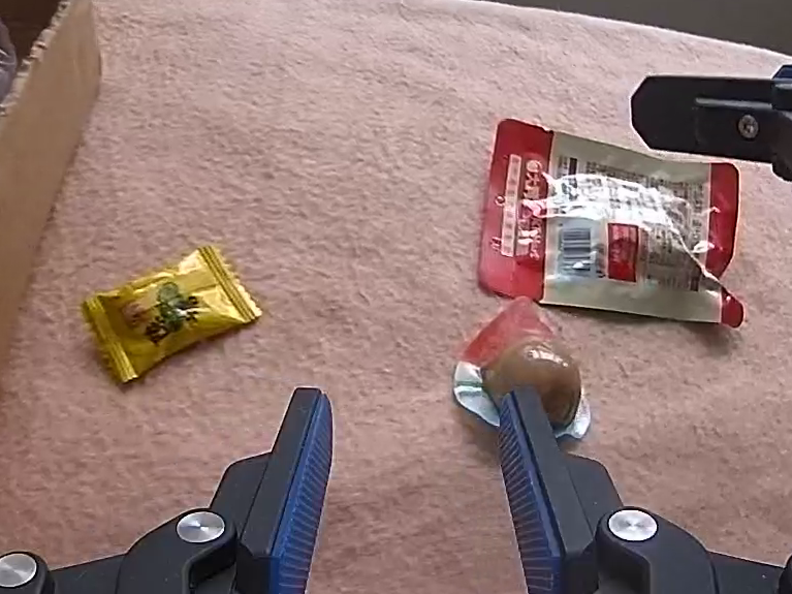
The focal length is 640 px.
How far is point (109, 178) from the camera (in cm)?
20.6
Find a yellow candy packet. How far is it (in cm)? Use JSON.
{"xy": [160, 313], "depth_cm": 16.6}
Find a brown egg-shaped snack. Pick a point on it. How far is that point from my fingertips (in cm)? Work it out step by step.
Where the fingertips would meet: at (414, 408), depth ≈ 13.1 cm
Brown egg-shaped snack: at (539, 365), depth ≈ 16.8 cm
Forward = object depth - fingertip depth = 16.8 - 13.1 = 3.7 cm
Right of the fingertips ≈ 3.4 cm
Down from the fingertips ≈ -0.2 cm
Total distance = sqrt(forward^2 + right^2 + down^2) = sqrt(3.7^2 + 3.4^2 + (-0.2)^2) = 5.0 cm
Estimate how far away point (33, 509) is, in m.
0.130
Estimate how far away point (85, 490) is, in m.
0.137
